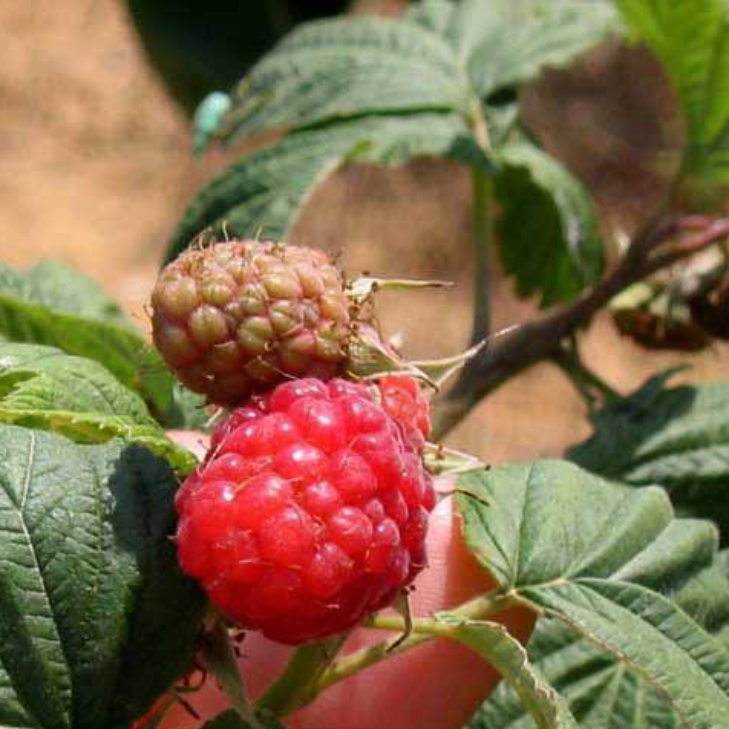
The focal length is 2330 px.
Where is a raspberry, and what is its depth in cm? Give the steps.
Pixel: (305, 512)
Edge pixels: (228, 616), (382, 408)
Apparent size = sqrt((382 - 228)^2 + (616 - 408)^2) = 259 px
Actual size ≈ 2.0 cm
Depth = focal length * actual size / apparent size = 2330 * 2.0 / 259 = 18.0 cm
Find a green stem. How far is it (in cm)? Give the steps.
Pixel: (357, 662)
Edge pixels: (259, 705), (501, 594)
Apparent size = sqrt((501 - 259)^2 + (705 - 594)^2) = 266 px
Actual size ≈ 2.2 cm
Depth = focal length * actual size / apparent size = 2330 * 2.2 / 266 = 19.3 cm
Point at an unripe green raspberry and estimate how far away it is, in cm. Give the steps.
Pixel: (251, 317)
Edge pixels: (153, 323), (356, 311)
Apparent size = sqrt((356 - 153)^2 + (323 - 311)^2) = 203 px
Actual size ≈ 1.6 cm
Depth = focal length * actual size / apparent size = 2330 * 1.6 / 203 = 18.4 cm
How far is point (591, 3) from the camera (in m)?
0.283
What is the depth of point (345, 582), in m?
0.175
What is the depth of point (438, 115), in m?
0.265
